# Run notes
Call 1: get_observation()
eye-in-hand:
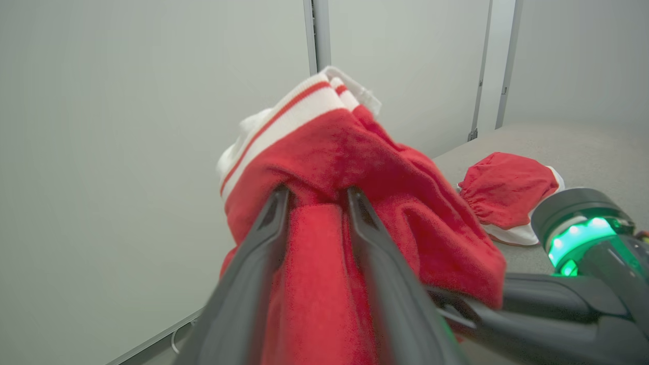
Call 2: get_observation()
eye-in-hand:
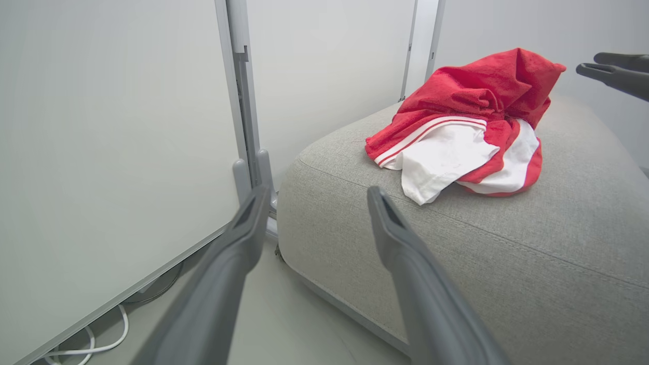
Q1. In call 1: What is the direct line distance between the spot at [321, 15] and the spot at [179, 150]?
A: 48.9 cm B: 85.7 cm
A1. A

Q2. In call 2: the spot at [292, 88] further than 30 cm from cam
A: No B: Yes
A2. B

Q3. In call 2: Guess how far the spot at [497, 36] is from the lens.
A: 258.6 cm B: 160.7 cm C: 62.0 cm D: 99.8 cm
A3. D

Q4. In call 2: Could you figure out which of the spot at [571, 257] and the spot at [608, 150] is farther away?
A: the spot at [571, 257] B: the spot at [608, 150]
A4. B

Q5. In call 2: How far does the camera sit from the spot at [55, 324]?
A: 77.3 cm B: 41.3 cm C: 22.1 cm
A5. B

